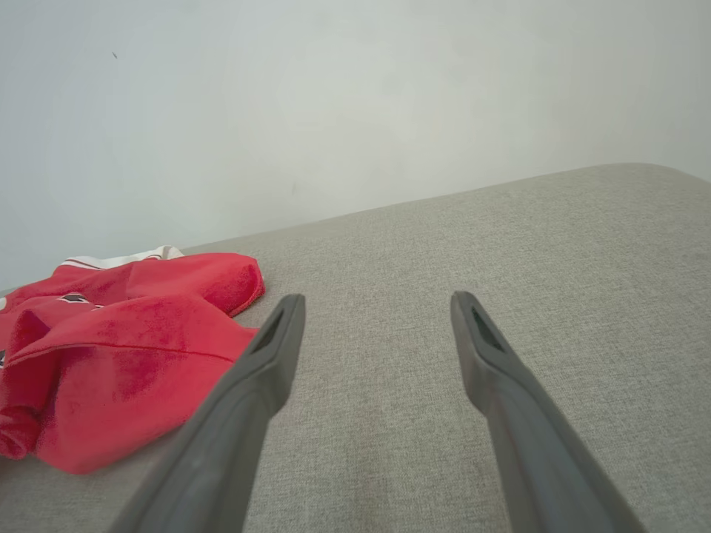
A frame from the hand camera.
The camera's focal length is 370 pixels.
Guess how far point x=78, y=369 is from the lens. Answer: 21.0cm
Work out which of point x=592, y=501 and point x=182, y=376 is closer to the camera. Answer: Point x=592, y=501
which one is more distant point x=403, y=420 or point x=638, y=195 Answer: Point x=638, y=195
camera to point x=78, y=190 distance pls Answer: 67.2cm
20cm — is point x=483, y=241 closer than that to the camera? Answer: Nope
